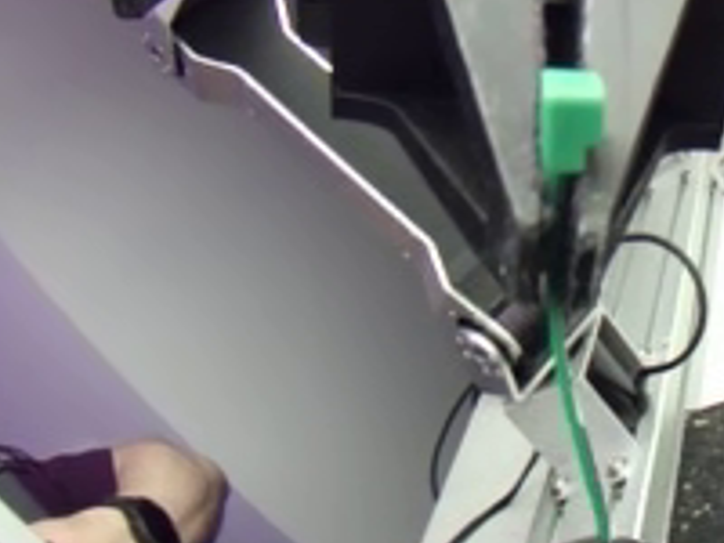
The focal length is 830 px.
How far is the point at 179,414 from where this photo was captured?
152.3cm

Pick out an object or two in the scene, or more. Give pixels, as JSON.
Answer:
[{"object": "strap", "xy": [584, 468]}]

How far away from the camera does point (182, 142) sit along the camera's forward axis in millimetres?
1746

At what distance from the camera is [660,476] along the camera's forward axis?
414 millimetres

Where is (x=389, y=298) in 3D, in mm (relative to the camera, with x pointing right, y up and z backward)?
(64, -64, -1960)

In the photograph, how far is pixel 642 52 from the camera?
8.6cm

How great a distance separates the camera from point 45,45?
5.228 ft

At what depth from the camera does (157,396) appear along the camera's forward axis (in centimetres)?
151.1

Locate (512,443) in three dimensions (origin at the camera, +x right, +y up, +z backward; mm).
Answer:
(111, -129, -602)

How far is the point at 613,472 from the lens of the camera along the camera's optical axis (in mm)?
427

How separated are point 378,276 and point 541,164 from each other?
1.888 metres

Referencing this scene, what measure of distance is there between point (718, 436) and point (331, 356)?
1.397 m

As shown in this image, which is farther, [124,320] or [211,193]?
[211,193]

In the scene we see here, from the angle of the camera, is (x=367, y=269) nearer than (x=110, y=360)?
No

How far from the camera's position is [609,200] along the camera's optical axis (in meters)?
0.074

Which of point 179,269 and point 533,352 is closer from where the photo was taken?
point 533,352

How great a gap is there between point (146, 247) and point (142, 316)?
142 mm

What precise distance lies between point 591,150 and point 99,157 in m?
1.647
